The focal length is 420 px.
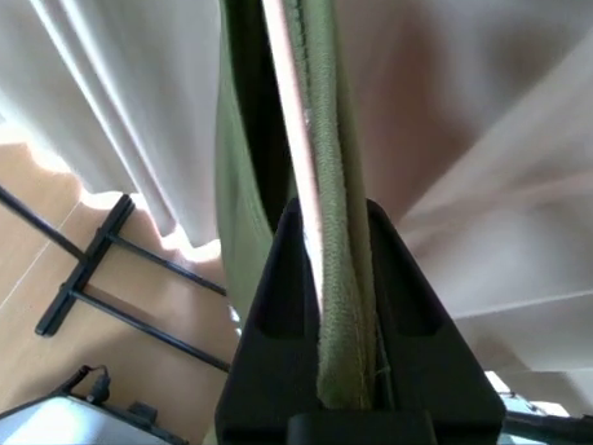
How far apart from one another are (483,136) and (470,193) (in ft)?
0.326

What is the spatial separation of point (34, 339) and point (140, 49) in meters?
0.861

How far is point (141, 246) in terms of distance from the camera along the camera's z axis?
1067 millimetres

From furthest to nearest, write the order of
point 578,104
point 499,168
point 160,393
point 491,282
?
point 160,393, point 491,282, point 499,168, point 578,104

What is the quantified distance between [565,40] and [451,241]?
338 mm

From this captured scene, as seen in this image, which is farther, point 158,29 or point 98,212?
point 98,212

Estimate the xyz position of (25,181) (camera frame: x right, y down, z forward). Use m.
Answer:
(-0.701, -0.105, 1.092)

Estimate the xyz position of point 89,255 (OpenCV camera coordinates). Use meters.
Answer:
(-0.513, 0.082, 1.050)

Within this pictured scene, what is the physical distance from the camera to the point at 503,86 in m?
0.332

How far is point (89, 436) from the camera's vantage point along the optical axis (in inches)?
30.00

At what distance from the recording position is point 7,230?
1.065 meters

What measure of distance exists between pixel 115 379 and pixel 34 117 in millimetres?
619

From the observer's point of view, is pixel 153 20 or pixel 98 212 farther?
pixel 98 212

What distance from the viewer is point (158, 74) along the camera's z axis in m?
0.509

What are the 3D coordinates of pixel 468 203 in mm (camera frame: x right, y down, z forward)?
(201, -22, 492)

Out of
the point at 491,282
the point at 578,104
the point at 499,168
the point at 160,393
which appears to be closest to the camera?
the point at 578,104

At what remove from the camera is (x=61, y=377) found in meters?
1.006

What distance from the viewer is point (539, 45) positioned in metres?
0.290

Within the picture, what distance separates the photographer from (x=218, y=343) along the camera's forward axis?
1045 millimetres

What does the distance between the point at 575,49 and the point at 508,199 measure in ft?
0.664

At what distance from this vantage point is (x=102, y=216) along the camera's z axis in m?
1.076

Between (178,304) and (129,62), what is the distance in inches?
27.63

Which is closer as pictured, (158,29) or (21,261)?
(158,29)
